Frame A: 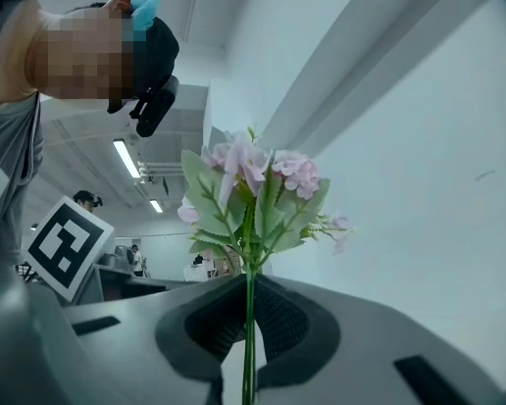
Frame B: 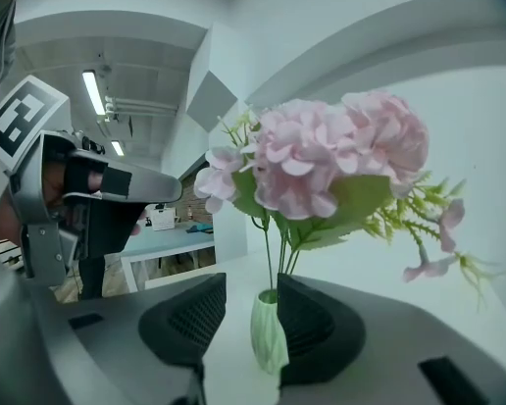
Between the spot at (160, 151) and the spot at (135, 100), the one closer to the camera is the spot at (135, 100).
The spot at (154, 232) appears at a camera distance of 3.9ft.
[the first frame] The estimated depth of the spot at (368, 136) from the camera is 1.1ft.
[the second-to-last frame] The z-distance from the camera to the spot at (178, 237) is 15.6ft.
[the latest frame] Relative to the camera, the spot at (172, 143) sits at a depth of 8.4ft.
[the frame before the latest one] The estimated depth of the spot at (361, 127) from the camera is 1.1ft.
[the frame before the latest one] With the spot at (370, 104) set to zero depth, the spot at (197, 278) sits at 3.2ft.
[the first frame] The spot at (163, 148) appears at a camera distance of 8.3ft.
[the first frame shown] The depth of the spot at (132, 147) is 7.2ft.
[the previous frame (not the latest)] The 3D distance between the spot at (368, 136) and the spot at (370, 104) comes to 0.3ft.
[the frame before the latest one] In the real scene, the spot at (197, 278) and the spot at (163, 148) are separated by 8.1ft, point to point.
